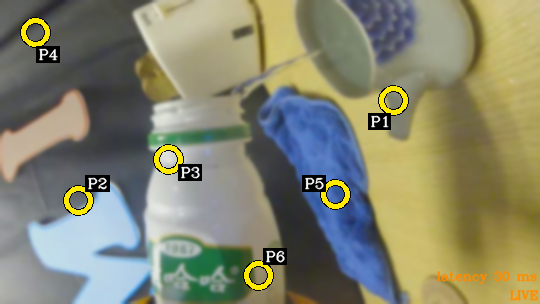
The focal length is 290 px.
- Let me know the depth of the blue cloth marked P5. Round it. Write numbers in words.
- thirty-seven centimetres
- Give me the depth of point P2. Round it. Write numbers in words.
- fifty-two centimetres
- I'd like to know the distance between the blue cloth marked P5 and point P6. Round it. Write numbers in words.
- twenty-nine centimetres
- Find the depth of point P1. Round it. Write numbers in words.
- twelve centimetres
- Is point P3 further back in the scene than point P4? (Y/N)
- N
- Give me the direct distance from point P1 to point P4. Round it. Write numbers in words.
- ninety-three centimetres
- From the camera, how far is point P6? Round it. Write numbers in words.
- ten centimetres
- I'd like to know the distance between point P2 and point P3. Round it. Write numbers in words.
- fifty-nine centimetres
